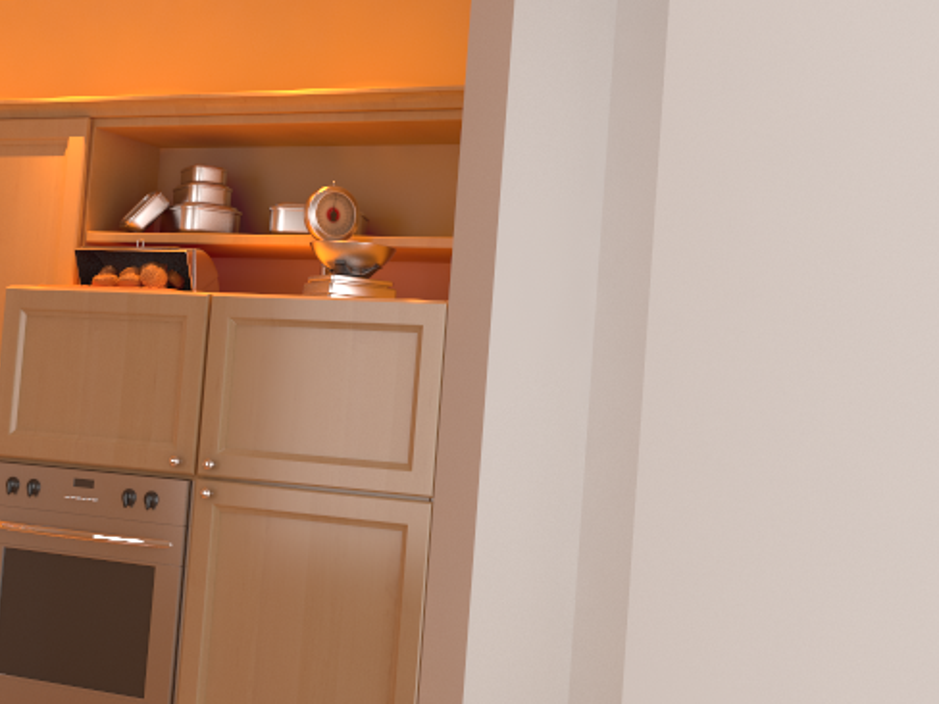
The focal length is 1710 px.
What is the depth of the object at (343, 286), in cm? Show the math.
Endpoints: (304, 285), (395, 292)
True span ≈ 20.6 cm
Span in the image = √((395 − 304)² + (292 − 285)²) = 91 px
Distance = focal length × true span / span in the image = 1710 × 20.6 / 91 = 387.1 cm
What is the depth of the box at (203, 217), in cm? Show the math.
Endpoints: (166, 215), (241, 218)
True span ≈ 19.7 cm
Span in the image = √((241 − 166)² + (218 − 215)²) = 75 px
Distance = focal length × true span / span in the image = 1710 × 19.7 / 75 = 449.2 cm
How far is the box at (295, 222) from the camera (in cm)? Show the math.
Endpoints: (269, 219), (368, 220)
True span ≈ 24.7 cm
Span in the image = √((368 − 269)² + (220 − 219)²) = 99 px
Distance = focal length × true span / span in the image = 1710 × 24.7 / 99 = 426.6 cm
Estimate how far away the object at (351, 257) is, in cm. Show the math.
Endpoints: (309, 240), (394, 249)
True span ≈ 19.3 cm
Span in the image = √((394 − 309)² + (249 − 240)²) = 85 px
Distance = focal length × true span / span in the image = 1710 × 19.3 / 85 = 388.3 cm
